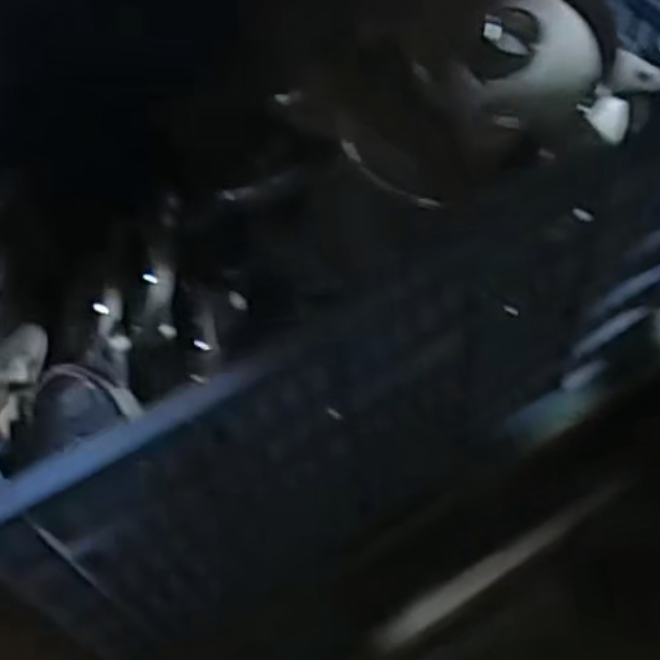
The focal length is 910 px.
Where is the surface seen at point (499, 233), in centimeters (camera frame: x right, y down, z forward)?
(10.9, -6.2, 58.6)

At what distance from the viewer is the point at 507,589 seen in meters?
1.407

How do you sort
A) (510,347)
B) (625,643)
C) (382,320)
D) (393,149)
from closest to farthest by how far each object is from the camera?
(382,320)
(393,149)
(510,347)
(625,643)

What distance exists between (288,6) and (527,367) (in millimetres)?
461

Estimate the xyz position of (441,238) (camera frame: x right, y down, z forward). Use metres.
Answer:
(0.072, -0.058, 0.582)

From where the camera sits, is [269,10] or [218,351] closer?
[218,351]

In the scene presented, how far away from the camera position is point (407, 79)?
0.616 metres

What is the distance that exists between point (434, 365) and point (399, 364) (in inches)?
1.56

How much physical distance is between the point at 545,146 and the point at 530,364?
0.192 meters

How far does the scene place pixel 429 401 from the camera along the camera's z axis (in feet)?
2.237

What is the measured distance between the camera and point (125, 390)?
0.642 meters

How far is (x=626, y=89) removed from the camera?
61.3cm

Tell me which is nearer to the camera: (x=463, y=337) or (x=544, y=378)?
(x=463, y=337)

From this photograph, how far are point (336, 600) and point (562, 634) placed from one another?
40.5cm

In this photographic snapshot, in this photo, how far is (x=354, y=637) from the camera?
1.216 metres

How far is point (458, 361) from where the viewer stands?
2.134 feet

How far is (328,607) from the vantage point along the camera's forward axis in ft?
3.987

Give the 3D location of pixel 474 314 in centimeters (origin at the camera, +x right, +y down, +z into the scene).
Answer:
(9.6, -1.0, 60.4)

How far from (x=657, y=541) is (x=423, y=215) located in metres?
0.973

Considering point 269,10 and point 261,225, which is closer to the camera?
point 261,225

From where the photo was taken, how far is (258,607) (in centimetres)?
120.6

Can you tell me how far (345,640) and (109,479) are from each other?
79.5 cm

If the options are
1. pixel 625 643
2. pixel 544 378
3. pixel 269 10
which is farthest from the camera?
pixel 625 643
